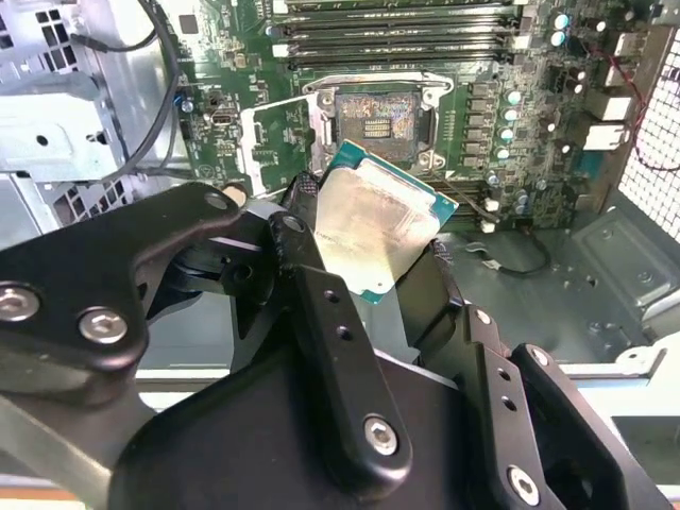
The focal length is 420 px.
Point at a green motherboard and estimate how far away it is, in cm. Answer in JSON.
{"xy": [482, 98], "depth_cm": 28.8}
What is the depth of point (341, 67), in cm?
27.9
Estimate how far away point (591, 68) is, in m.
0.273
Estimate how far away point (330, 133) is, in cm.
30.2
